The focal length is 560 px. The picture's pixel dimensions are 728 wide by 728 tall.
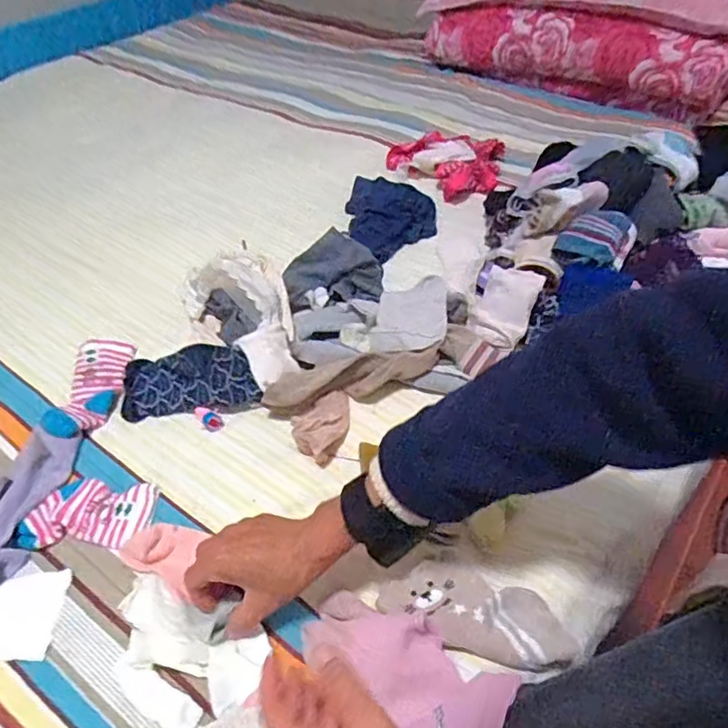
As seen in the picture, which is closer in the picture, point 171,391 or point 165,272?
point 171,391

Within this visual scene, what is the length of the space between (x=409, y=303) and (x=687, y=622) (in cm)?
41.4

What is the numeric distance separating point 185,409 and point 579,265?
0.47 metres

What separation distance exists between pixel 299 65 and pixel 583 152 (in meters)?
0.79

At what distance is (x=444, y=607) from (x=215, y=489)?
24.9cm

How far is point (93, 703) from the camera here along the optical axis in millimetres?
429

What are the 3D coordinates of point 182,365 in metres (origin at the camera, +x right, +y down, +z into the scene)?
(-0.190, 0.003, 0.603)

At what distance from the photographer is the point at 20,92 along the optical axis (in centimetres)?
127.8

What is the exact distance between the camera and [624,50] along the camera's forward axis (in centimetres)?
102.1

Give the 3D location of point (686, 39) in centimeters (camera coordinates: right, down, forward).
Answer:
(54.0, -54.0, 96.3)

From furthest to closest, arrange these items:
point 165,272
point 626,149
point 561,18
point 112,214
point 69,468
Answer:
point 561,18 → point 112,214 → point 165,272 → point 626,149 → point 69,468

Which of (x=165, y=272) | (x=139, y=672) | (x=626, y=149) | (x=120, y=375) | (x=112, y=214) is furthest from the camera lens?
(x=112, y=214)

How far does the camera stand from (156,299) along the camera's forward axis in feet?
2.52

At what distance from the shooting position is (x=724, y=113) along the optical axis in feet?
3.41

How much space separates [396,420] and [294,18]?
49.72 inches

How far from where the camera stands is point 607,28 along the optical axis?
3.436 feet

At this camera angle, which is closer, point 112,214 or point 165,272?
point 165,272

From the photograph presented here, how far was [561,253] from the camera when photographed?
0.67 m

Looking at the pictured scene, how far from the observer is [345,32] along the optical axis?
144.3 cm

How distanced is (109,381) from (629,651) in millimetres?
579

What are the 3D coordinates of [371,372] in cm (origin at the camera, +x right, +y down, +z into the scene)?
(0.9, 1.1, 61.9)

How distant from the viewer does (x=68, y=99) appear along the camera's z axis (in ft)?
4.20

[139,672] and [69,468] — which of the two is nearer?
[139,672]
